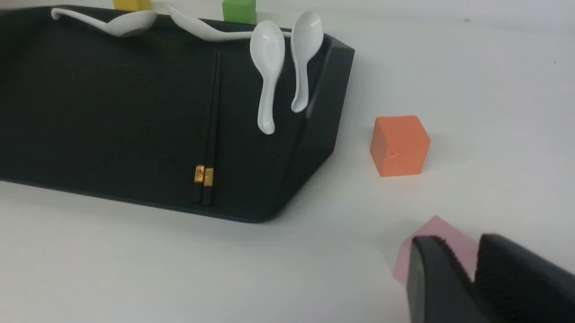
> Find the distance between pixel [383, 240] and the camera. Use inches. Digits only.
10.7
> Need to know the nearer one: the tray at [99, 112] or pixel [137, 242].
pixel [137, 242]
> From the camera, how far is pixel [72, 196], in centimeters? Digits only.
29.5
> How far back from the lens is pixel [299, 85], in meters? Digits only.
0.383
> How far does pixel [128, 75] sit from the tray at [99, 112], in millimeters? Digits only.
64
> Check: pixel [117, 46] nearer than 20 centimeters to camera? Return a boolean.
false
